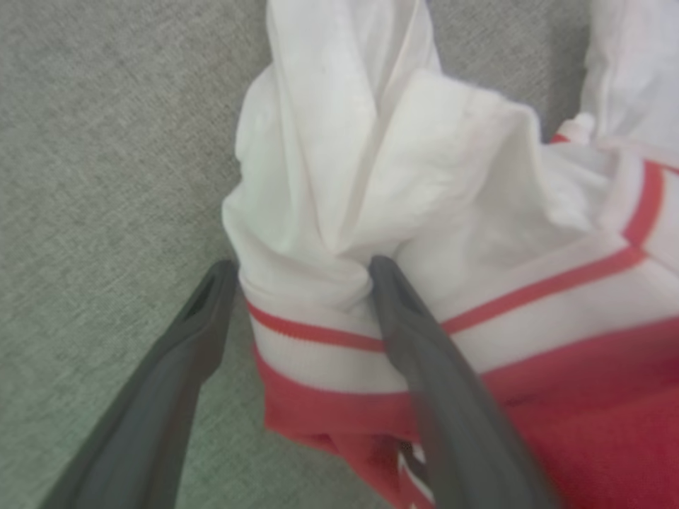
> Tell me the distance from the viewpoint to the spot at [48, 244]. Reply in plain English.
The spot at [48, 244] is at a depth of 3.4 inches.
> I want to know how far the spot at [38, 333] is from the camera. Reply in plain English.
The spot at [38, 333] lies at roughly 3.4 inches from the camera.
> Say the depth of the spot at [68, 158]. Reply in plain English.
Looking through the camera, the spot at [68, 158] is about 3.4 inches away.
> What is the true 3D distance from the spot at [48, 244] to the spot at [38, 333]? Reply in plain English.
The real-world distance between the spot at [48, 244] and the spot at [38, 333] is approximately 0.9 inches.
> how about the spot at [13, 112], is it farther than 6 inches from the camera
No.
> Camera distance of the spot at [32, 158]? Reply in plain English.
Along the camera's viewing axis, the spot at [32, 158] is 3.4 inches out.
